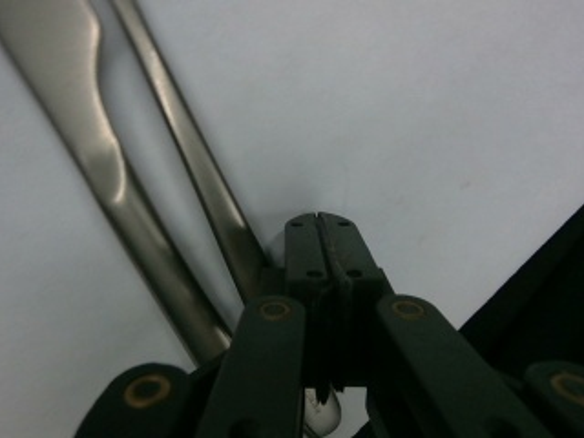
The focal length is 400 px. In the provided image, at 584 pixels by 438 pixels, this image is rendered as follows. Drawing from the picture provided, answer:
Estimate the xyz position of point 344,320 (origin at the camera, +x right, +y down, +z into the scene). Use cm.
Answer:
(1.0, 1.9, 7.5)

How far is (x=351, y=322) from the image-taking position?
75mm

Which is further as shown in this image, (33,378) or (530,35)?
(530,35)

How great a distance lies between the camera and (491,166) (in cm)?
12.1

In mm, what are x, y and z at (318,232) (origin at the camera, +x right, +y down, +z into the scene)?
(6, 3, 90)

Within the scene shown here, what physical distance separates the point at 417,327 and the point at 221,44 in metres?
0.078

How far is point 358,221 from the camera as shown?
11.3 centimetres

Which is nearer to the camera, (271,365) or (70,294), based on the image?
(271,365)

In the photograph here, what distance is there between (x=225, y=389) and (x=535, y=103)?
12.4 centimetres

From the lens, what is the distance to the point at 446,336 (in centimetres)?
6.2

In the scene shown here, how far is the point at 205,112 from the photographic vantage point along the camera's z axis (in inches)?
3.86

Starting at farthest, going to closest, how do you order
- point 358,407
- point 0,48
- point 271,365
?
1. point 358,407
2. point 0,48
3. point 271,365

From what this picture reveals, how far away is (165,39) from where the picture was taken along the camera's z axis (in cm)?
9.3

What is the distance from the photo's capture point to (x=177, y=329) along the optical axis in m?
0.103

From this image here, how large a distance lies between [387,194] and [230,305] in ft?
0.176

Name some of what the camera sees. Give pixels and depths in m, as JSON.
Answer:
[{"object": "knife", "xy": [93, 156], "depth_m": 0.093}]

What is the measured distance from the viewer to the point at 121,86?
0.092 metres

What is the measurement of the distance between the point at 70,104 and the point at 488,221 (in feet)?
0.394
